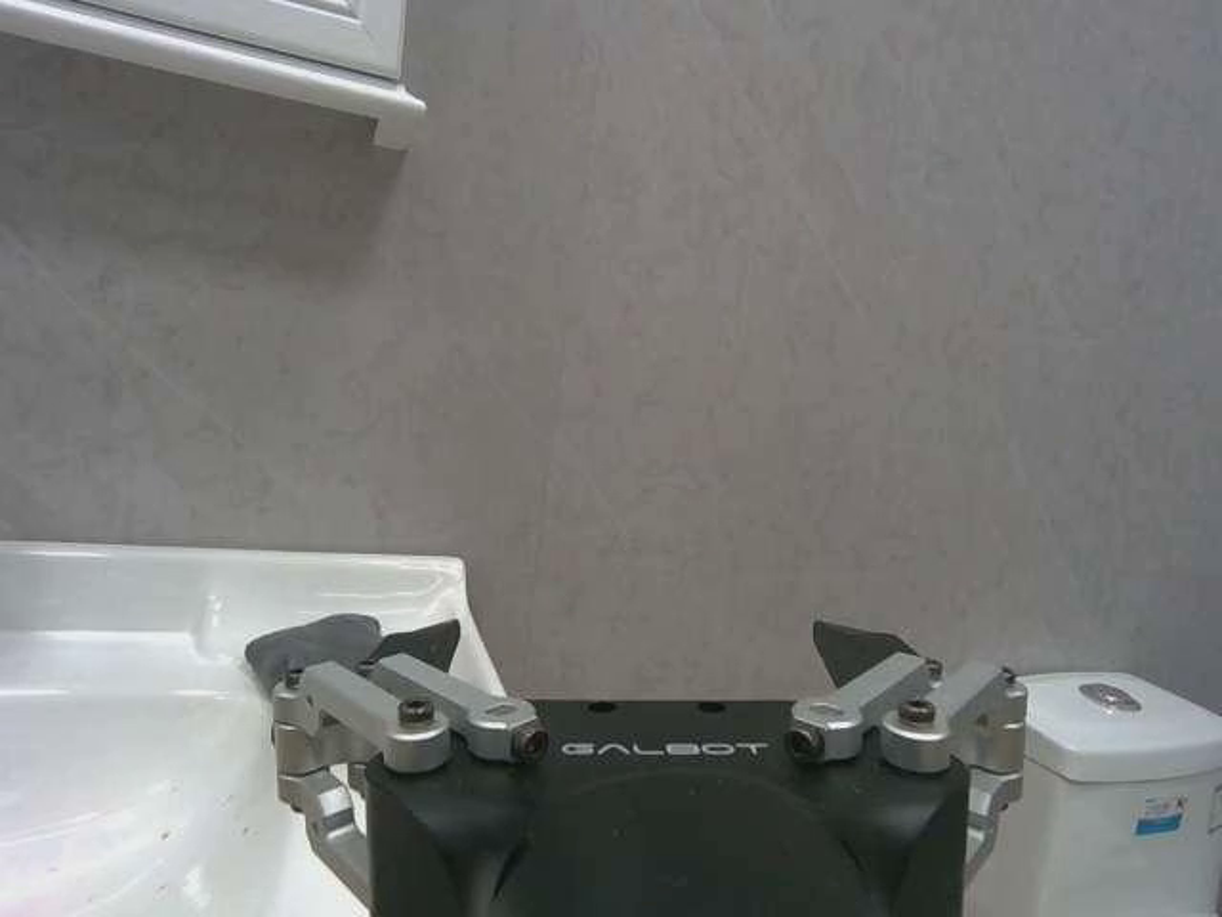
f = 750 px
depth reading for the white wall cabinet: 20in
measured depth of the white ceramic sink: 21in
